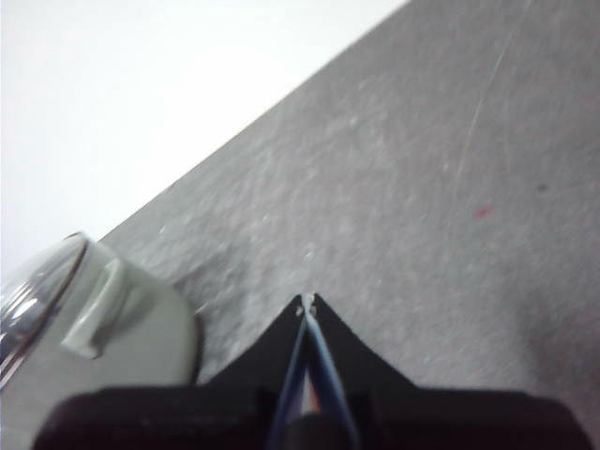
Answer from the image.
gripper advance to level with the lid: 264 millimeters
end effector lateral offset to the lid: left by 277 millimeters
